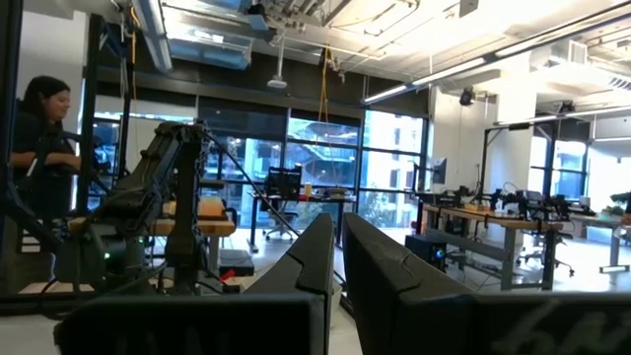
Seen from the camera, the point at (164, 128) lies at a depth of 0.61 m.
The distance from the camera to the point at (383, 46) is 4.31 m.
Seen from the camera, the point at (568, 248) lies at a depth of 4.46 m.
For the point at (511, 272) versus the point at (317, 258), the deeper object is the point at (511, 272).
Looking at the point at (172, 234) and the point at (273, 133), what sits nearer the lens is the point at (172, 234).
